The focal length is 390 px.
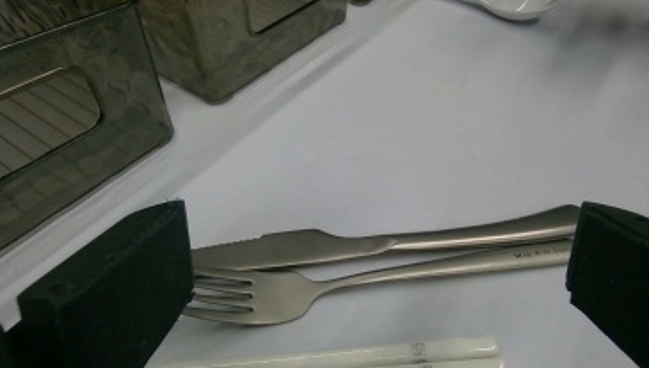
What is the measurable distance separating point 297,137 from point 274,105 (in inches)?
1.29

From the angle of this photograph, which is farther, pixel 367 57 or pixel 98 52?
pixel 367 57

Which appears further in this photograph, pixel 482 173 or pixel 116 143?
pixel 482 173

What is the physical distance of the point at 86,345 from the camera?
5.9 centimetres

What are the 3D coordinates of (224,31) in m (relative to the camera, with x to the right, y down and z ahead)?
(-0.055, -0.085, 0.219)

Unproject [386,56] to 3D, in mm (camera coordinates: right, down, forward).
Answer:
(47, -96, 290)

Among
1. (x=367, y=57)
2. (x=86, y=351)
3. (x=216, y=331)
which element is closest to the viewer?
(x=86, y=351)

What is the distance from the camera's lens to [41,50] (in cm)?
14.9

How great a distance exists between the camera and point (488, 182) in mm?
210

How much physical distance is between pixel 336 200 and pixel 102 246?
0.136m

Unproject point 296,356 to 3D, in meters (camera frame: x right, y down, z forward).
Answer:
(-0.011, 0.066, 0.148)

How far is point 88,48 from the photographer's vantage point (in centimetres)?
16.3

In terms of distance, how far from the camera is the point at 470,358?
15.0cm

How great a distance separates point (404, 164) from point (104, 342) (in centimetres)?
17.7

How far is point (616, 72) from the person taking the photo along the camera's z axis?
0.288 meters

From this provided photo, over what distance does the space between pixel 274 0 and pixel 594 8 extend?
30.3 cm

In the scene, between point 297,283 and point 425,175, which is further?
point 425,175

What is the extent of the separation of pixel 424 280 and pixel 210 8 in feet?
0.568

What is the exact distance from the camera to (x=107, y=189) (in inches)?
7.85

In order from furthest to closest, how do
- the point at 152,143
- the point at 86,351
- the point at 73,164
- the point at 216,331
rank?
the point at 152,143 > the point at 73,164 > the point at 216,331 > the point at 86,351

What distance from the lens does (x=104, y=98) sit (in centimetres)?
17.8

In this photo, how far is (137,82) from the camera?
18.8cm

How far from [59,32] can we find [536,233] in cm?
22.3
